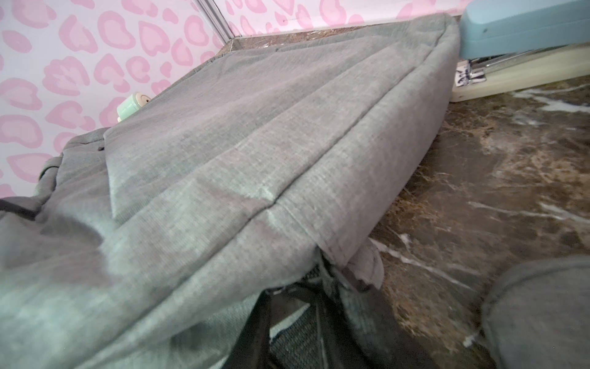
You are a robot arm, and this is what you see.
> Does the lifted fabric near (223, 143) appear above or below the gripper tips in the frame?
Above
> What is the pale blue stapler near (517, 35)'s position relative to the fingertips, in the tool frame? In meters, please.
Right 0.164 m, up 0.112 m and forward 0.121 m
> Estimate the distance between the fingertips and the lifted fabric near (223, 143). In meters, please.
0.082 m
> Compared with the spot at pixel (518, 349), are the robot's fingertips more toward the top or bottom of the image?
Top
